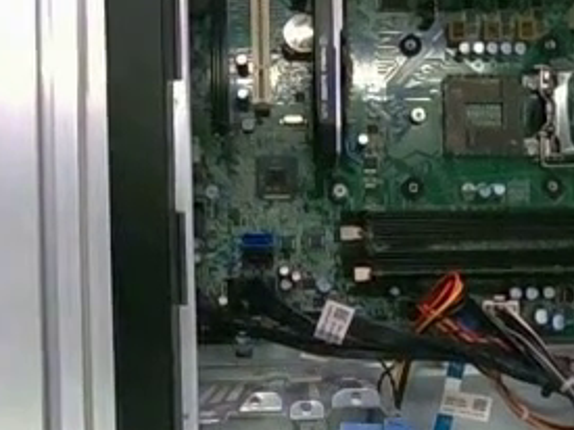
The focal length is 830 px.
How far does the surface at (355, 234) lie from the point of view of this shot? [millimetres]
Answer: 418
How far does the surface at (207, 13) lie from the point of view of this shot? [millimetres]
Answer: 445
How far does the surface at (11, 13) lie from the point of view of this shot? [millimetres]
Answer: 469
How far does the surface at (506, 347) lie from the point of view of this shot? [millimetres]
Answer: 378
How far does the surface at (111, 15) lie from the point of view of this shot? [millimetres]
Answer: 286
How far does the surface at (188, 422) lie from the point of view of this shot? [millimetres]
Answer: 279
